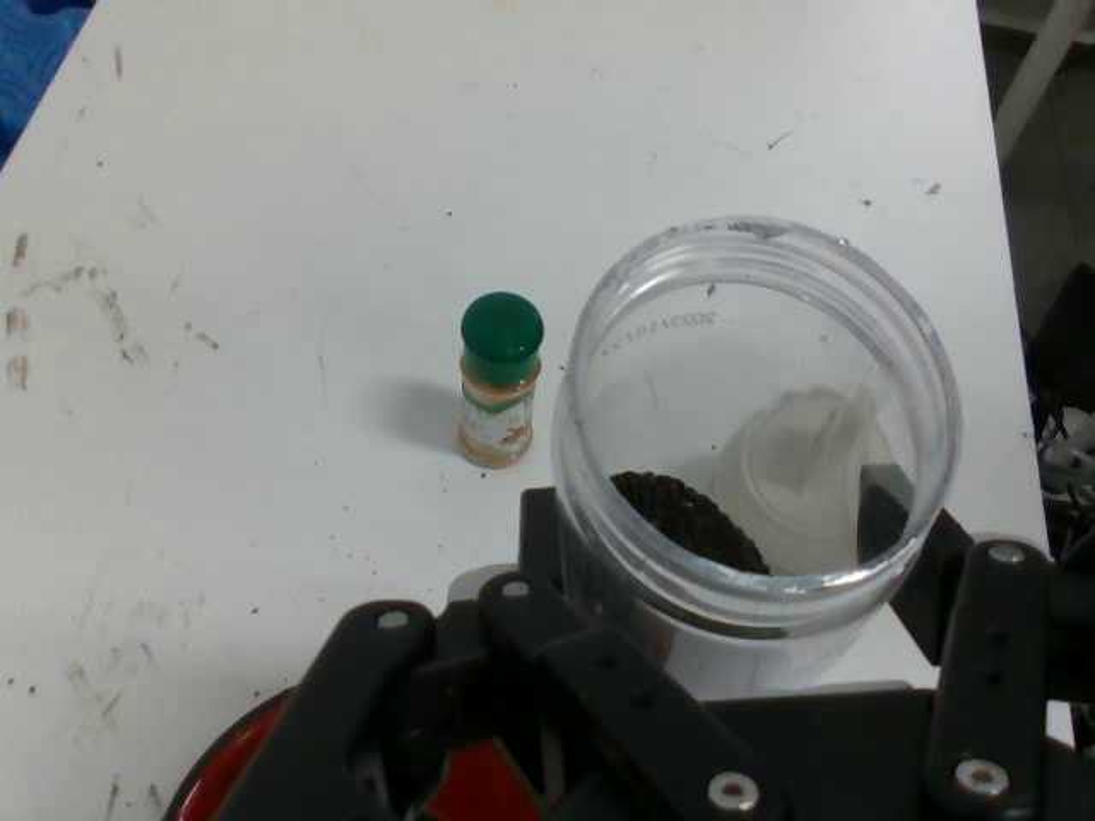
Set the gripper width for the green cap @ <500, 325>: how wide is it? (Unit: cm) 3.3
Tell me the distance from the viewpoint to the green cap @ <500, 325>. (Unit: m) 0.448
